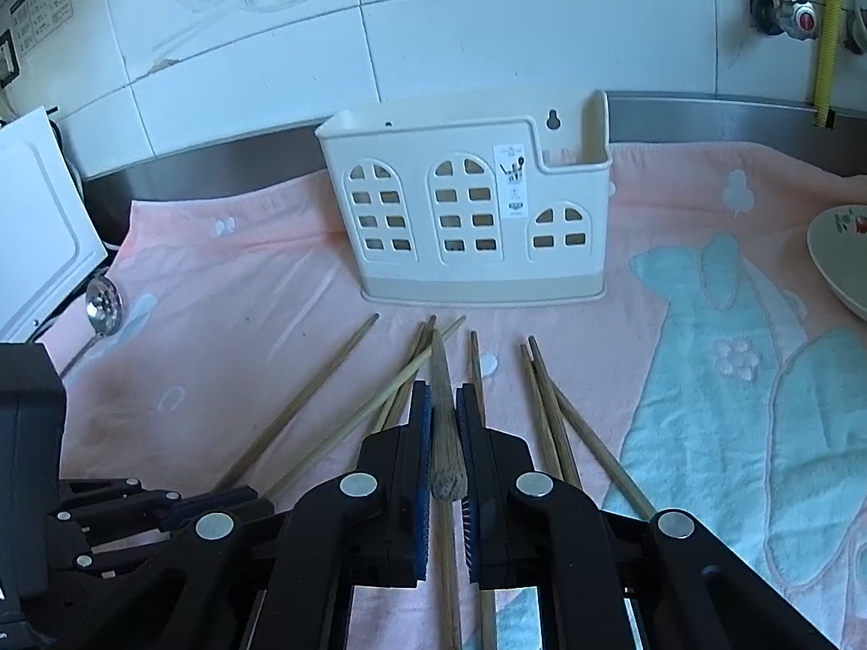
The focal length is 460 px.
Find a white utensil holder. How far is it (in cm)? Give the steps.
Pixel: (448, 222)
Edges: (342, 210), (609, 190)
Size in pixels = sqrt((609 - 342)^2 + (210 - 190)^2) = 268 px
Actual size: about 18.6 cm
Distance from the camera = focal length * actual size / size in pixels = 460 * 18.6 / 268 = 31.9 cm
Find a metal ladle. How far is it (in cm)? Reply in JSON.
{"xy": [103, 300], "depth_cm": 39.4}
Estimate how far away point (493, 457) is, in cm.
9.3
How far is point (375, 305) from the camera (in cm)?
36.4
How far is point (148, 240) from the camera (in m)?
0.53
